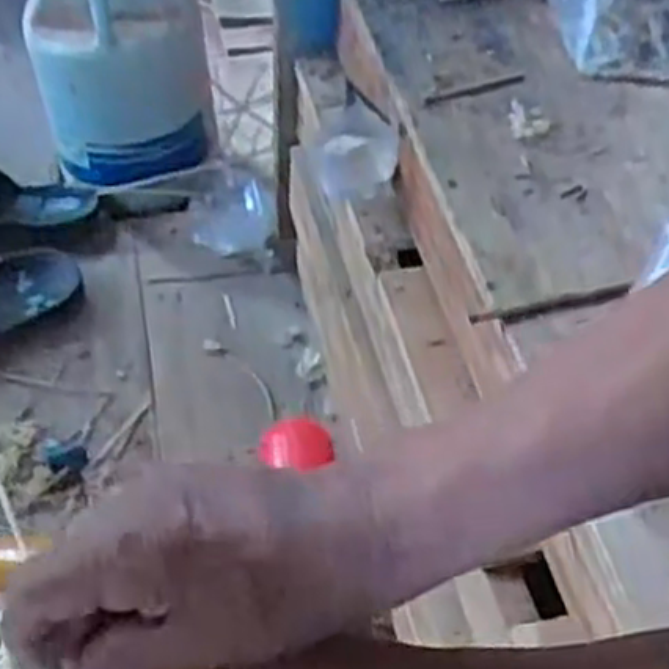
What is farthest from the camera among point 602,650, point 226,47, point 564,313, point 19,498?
point 226,47

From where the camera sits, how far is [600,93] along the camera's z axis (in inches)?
27.02

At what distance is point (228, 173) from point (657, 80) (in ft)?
1.409

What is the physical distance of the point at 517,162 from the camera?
25.20 inches

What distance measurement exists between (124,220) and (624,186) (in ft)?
1.682

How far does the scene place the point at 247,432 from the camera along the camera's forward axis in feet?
2.898

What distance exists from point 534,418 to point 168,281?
0.651 metres

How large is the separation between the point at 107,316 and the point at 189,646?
24.57 inches

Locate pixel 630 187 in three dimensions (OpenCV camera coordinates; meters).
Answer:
(0.166, -0.082, 0.636)

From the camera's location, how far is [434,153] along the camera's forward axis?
0.639m

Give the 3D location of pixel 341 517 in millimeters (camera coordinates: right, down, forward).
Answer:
(2, 57, 344)

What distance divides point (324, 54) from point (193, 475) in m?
0.502

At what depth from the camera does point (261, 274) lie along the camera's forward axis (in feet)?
3.220

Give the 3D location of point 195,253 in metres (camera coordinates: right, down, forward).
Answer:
(-0.121, -0.070, 0.972)

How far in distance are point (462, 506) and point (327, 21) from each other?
509 mm

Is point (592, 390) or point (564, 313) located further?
point (564, 313)

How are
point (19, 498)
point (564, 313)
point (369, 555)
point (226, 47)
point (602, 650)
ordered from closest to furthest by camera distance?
point (369, 555) < point (602, 650) < point (564, 313) < point (19, 498) < point (226, 47)

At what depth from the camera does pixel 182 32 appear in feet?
3.037

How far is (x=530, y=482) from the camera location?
34.1 cm

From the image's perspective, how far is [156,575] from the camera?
32.4 centimetres

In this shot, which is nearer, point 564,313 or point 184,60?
point 564,313

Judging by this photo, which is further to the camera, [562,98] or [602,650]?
[562,98]

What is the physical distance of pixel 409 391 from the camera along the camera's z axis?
647 mm
